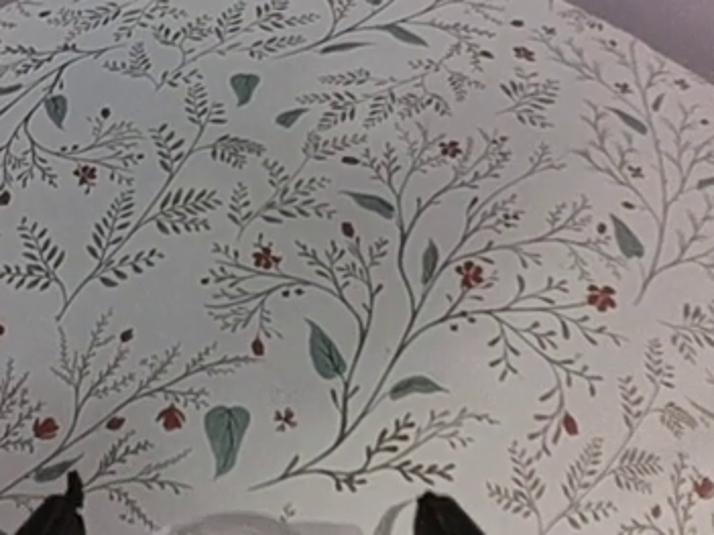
> Distance from camera to point (401, 169): does it exceed 84 centimeters? (Y/N)
N.
> am i right that point (391, 405) is further from camera than point (186, 143)
(Y/N)
N.
> how far away is point (401, 169) from point (186, 143)
(Unit: cm) No need to be exact.
13 centimeters.
> Point (554, 151) is how far from the camera (cm)? No need to be exact.
43 centimeters.
> dist point (194, 143) to point (391, 405) (cm)? No need to be exact.
19 centimeters.
> the camera and point (387, 529) less than 17 centimeters apart? (Y/N)
N.
> Is point (696, 326) less than 70 centimeters from the camera? (Y/N)
Y.
